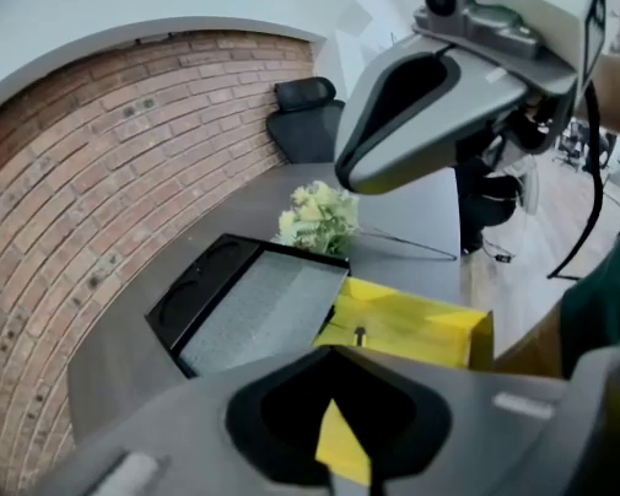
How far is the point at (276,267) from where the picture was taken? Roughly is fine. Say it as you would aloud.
twenty-seven centimetres
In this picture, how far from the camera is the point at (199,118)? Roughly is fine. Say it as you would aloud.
fifty-seven centimetres
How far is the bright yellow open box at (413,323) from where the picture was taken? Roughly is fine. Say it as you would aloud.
twenty-one centimetres
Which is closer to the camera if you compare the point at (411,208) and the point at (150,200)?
the point at (411,208)
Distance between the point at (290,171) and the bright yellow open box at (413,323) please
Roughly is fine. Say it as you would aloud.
seventy-seven centimetres
